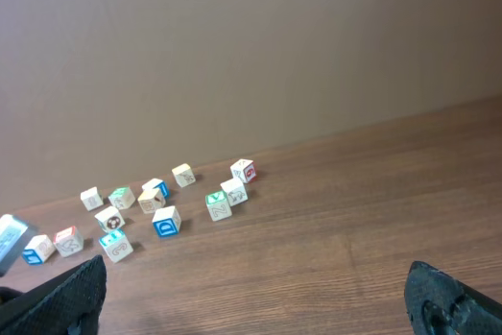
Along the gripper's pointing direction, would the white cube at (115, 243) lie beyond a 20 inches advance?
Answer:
No
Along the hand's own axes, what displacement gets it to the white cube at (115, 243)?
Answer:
You'd move 0.193 meters left, 0.205 meters down and 0.265 meters forward.
